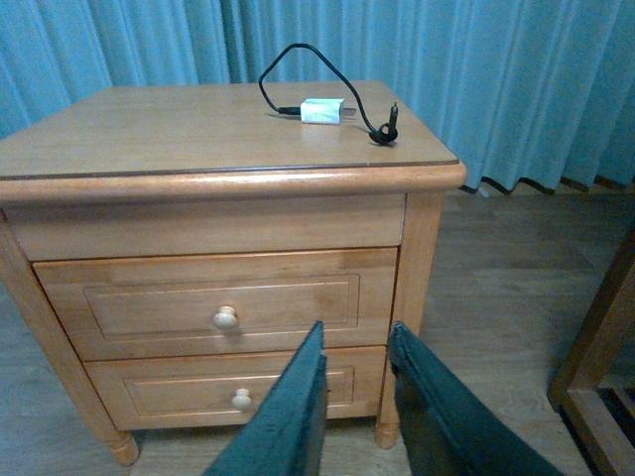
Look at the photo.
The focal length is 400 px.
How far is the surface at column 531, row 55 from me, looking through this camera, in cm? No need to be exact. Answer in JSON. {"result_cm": 124}
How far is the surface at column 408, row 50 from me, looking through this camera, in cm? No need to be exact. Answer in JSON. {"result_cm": 121}
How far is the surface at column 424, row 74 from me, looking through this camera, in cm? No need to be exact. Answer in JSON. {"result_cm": 125}
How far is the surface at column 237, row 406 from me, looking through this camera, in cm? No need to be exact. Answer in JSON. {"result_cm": 54}
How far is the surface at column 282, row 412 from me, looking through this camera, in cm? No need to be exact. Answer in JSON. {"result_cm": 7}
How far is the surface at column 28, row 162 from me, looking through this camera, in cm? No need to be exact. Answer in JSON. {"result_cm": 39}
